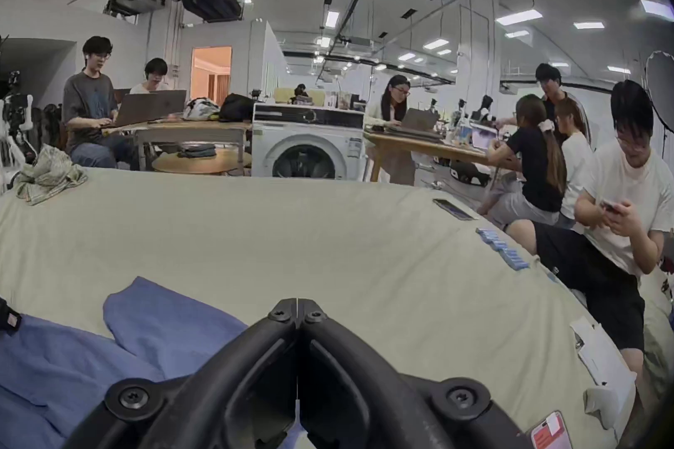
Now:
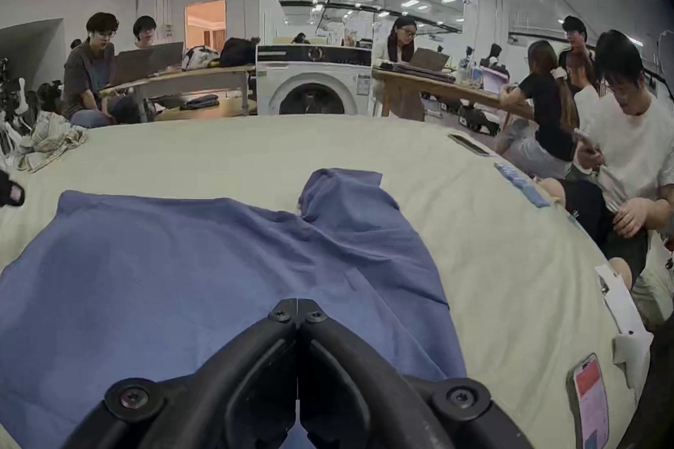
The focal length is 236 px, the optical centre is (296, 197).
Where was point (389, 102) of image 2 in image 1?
[380, 161]
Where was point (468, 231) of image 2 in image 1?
[437, 306]
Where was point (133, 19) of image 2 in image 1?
[144, 56]
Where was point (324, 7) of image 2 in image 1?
[325, 59]
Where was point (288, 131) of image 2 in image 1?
[278, 197]
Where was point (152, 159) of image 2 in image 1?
[148, 216]
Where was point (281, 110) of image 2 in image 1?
[275, 168]
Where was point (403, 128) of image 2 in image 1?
[388, 197]
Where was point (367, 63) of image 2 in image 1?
[359, 126]
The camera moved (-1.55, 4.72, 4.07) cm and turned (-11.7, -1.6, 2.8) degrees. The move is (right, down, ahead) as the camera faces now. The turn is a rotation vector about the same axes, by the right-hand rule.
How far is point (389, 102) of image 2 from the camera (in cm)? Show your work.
In image 1: (380, 161)
Lens distortion: too large to triangulate
Estimated depth ≈ 116.2 cm
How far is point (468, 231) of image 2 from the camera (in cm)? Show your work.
In image 1: (437, 306)
Lens distortion: too large to triangulate
Estimated depth ≈ 29.3 cm
